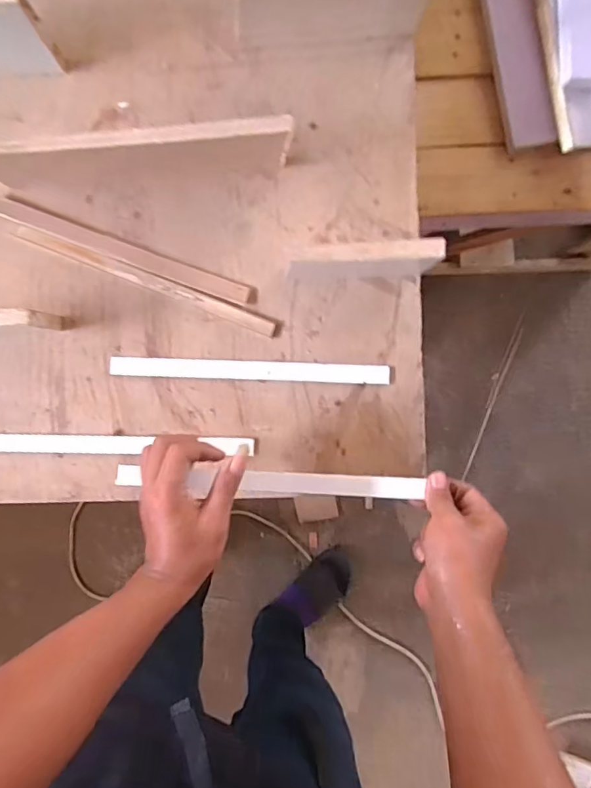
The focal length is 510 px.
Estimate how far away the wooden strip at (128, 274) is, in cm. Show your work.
Edge pixels: (13, 229), (277, 331)
True span ≈ 32.2 cm
Span in the image = √((277 − 13)² + (331 − 229)²) = 283 px
Distance = focal length × true span / span in the image = 510 × 32.2 / 283 = 58.0 cm
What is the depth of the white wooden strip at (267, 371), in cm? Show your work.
Edge pixels: (109, 365), (391, 376)
True span ≈ 32.1 cm
Span in the image = √((391 − 109)² + (376 − 365)²) = 282 px
Distance = focal length × true span / span in the image = 510 × 32.1 / 282 = 58.1 cm
